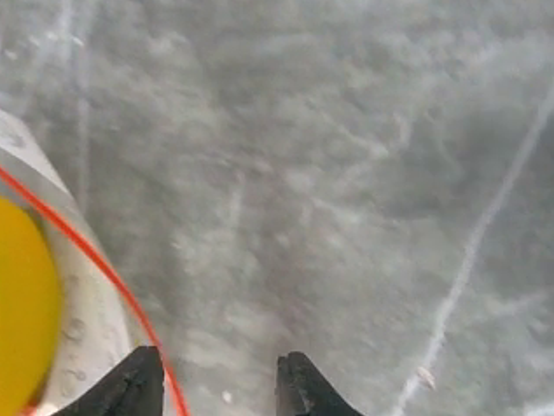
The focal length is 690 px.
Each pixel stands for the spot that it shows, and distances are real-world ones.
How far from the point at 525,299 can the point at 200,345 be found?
106 mm

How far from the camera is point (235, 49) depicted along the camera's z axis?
0.743ft

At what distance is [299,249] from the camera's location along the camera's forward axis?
216 mm

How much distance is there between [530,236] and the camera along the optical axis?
18.8 cm

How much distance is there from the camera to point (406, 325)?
202mm

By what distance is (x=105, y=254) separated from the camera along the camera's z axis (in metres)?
0.249

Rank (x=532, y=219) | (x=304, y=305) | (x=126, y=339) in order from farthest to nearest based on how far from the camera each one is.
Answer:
(x=126, y=339)
(x=304, y=305)
(x=532, y=219)

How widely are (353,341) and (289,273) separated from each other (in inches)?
1.16

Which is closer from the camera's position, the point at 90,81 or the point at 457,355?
the point at 457,355

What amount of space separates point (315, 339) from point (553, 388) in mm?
70

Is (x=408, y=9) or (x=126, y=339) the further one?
(x=126, y=339)

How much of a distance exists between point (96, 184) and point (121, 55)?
0.152 ft

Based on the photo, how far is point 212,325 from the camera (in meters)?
0.230

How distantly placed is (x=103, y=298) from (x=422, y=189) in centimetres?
12.2

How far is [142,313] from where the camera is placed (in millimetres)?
242

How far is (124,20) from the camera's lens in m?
0.245

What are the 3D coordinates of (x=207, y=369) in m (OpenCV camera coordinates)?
(-0.024, 0.055, 0.231)

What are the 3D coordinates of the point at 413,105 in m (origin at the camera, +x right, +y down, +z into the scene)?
(0.039, -0.029, 0.202)

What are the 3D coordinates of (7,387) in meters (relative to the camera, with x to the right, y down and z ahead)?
(-0.094, 0.062, 0.230)

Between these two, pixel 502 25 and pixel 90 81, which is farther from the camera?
pixel 90 81

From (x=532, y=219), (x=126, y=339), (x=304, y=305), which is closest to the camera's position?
(x=532, y=219)

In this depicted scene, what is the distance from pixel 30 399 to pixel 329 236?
5.13 inches

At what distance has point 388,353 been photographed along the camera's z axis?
204 millimetres
